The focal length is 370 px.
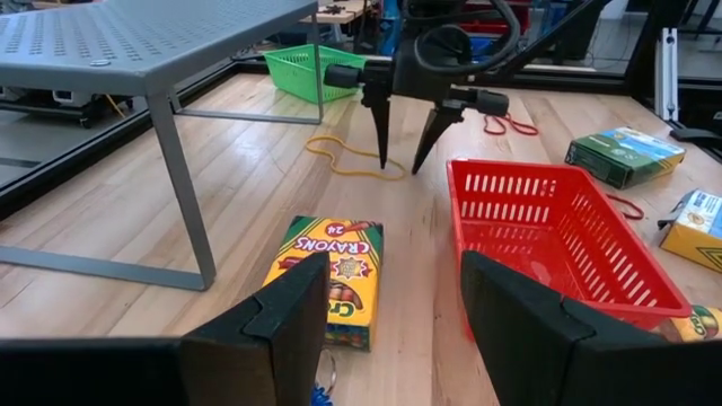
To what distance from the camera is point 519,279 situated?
83 millimetres

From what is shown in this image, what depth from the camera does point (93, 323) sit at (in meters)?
0.242

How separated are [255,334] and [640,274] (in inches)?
9.34

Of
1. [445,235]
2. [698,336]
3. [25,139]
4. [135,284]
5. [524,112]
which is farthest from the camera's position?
[25,139]

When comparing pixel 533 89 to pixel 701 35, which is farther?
pixel 701 35

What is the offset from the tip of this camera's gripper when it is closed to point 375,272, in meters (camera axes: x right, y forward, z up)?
(-0.003, 0.135, -0.025)

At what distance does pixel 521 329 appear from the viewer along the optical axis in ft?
0.238

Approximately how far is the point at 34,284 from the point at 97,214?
89mm

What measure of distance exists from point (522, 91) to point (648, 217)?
1.199 ft

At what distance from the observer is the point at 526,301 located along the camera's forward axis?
7.2 centimetres

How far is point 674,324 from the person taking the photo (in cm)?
21.4

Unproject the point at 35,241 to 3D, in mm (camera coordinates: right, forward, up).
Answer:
(-281, 310, -30)

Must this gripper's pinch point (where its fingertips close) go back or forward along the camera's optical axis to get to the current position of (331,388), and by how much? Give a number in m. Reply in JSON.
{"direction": "forward", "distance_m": 0.098}

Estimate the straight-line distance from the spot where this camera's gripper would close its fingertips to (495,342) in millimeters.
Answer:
35

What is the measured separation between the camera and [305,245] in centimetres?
26.8

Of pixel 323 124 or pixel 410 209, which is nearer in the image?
pixel 410 209

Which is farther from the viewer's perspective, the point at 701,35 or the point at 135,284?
the point at 701,35

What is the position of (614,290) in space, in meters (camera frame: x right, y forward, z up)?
(0.161, 0.233, -0.054)

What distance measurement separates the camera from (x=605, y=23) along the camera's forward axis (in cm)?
345.1

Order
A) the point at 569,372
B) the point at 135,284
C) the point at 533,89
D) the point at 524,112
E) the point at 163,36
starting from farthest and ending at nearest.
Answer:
the point at 533,89 → the point at 524,112 → the point at 135,284 → the point at 163,36 → the point at 569,372

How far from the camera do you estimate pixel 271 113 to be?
1.815 feet

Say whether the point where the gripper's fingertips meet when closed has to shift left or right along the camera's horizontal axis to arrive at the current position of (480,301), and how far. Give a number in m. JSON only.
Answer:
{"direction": "right", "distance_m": 0.019}

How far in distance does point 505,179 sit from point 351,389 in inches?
8.18

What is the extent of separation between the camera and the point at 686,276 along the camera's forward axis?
27.9 cm

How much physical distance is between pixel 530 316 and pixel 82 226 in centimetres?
38.5

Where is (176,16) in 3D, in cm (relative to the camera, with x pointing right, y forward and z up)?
(-16.6, 32.0, 16.8)

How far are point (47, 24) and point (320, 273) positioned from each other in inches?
13.53
